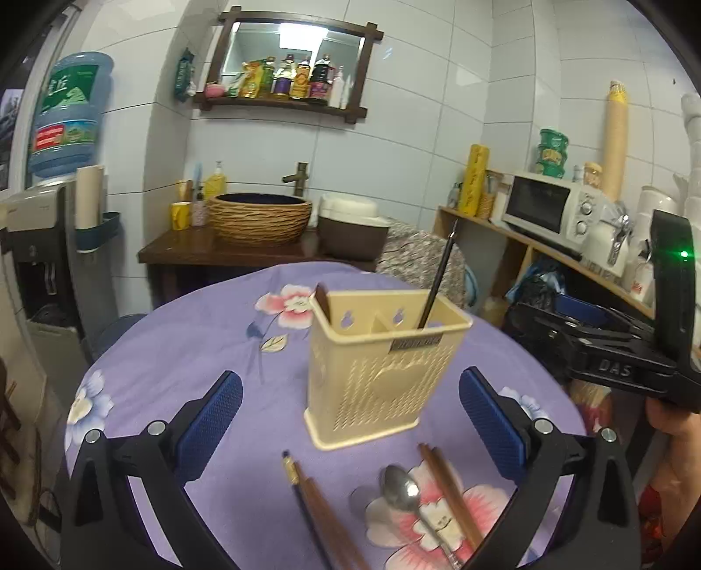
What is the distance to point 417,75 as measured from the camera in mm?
992

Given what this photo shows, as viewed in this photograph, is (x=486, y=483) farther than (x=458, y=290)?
No

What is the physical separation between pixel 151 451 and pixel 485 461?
0.337m

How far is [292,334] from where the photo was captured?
431 millimetres

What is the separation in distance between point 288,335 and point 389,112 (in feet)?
3.849

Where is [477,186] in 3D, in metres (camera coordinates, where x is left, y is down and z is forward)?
(-0.610, -0.519, 1.119)

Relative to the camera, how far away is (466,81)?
3.420 ft

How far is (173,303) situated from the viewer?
0.433 meters

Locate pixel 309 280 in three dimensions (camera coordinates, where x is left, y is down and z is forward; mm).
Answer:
(98, -33, 626)

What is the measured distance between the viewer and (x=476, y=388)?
0.091m

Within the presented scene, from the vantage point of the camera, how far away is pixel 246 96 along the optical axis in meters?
0.815

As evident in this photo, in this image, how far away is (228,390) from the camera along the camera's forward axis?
93 millimetres

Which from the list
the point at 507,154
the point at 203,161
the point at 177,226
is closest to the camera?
the point at 177,226

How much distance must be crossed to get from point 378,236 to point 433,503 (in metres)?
0.741

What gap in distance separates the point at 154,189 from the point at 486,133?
5.323 feet

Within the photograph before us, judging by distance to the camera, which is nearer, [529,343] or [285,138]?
[529,343]

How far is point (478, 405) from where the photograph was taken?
8.8 cm
